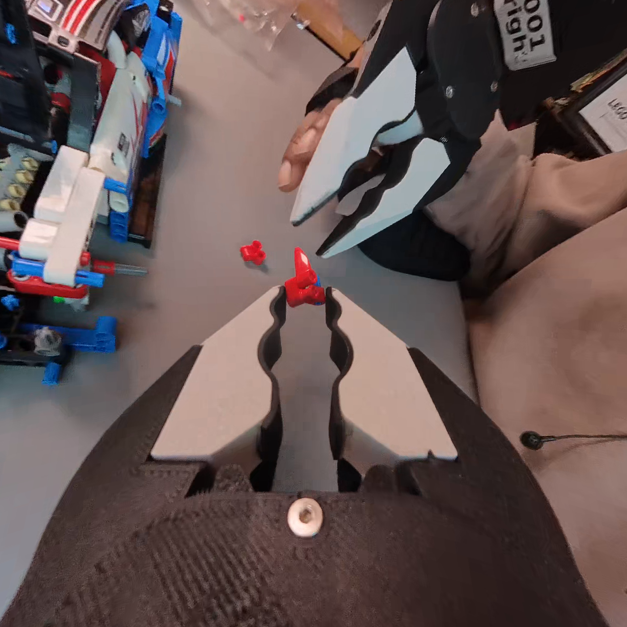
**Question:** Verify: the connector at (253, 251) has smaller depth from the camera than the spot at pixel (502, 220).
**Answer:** yep

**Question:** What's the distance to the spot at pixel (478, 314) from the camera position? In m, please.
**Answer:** 0.33 m

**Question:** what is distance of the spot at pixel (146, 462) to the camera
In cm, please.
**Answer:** 6 cm

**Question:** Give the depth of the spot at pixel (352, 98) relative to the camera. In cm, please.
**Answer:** 14 cm

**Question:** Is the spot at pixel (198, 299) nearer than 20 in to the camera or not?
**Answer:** yep

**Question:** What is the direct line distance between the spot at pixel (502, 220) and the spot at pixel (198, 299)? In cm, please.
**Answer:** 34 cm

